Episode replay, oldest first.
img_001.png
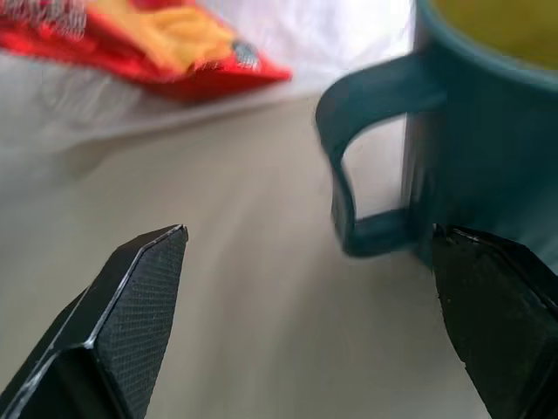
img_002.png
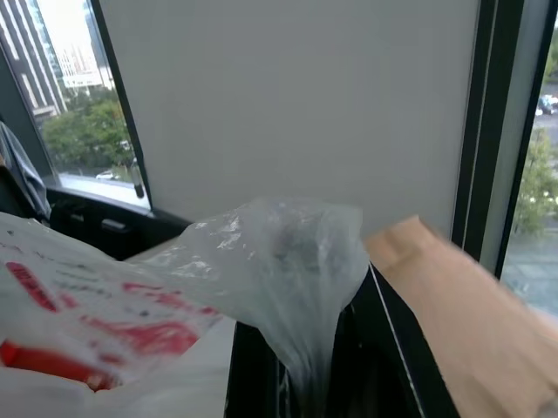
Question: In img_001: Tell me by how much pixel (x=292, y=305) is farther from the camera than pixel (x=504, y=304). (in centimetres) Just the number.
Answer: 6.1

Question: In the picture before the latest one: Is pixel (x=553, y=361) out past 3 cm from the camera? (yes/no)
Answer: Yes

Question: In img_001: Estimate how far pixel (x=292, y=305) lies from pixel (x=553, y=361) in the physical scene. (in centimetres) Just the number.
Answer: 8.1

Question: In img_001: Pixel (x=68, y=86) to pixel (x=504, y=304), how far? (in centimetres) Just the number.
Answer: 30.2

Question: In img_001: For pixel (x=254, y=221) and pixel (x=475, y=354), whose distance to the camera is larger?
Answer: pixel (x=254, y=221)

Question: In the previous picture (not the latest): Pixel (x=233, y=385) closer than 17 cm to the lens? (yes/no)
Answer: Yes

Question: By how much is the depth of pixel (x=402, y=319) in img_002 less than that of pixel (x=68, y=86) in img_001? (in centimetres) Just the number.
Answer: 19.8

